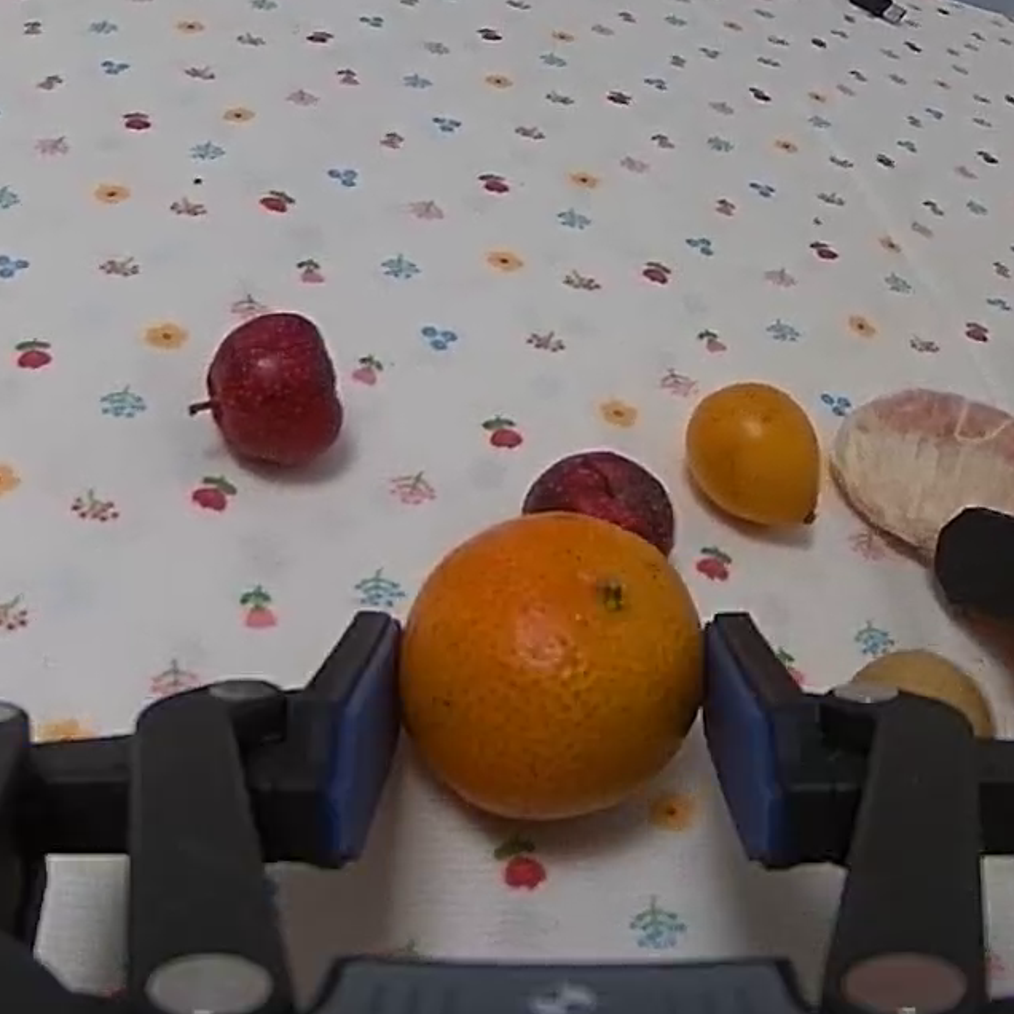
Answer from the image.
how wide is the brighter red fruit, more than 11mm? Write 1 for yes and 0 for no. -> 1
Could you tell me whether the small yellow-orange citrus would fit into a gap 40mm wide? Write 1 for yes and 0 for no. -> 1
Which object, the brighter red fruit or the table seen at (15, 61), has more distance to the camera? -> table
